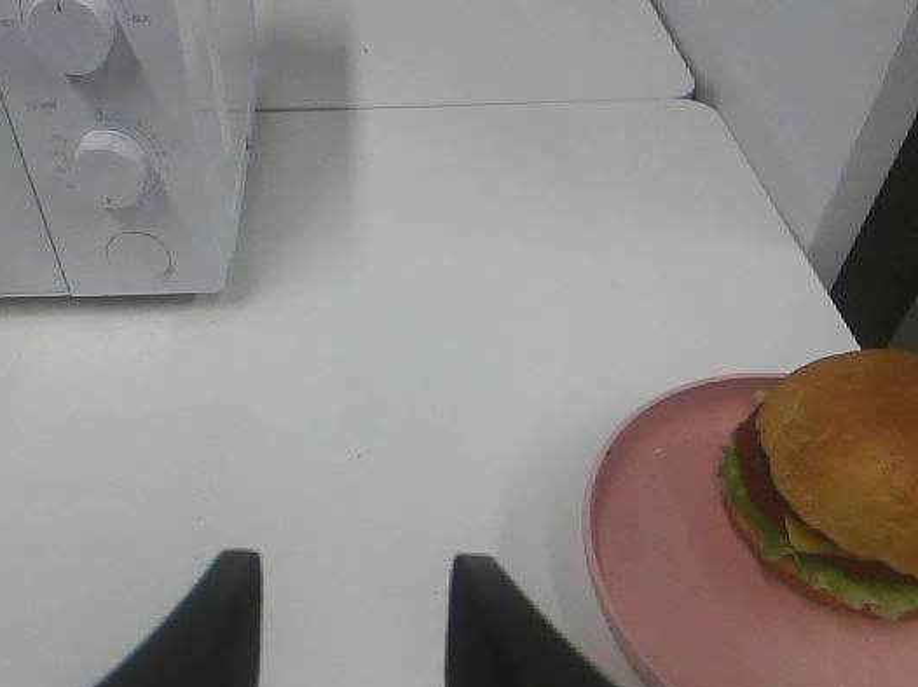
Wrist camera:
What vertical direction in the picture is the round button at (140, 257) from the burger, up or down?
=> up
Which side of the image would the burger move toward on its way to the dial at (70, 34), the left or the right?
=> left
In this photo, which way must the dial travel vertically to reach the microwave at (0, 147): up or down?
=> down
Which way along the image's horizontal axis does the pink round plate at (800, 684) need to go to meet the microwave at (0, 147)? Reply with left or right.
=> left
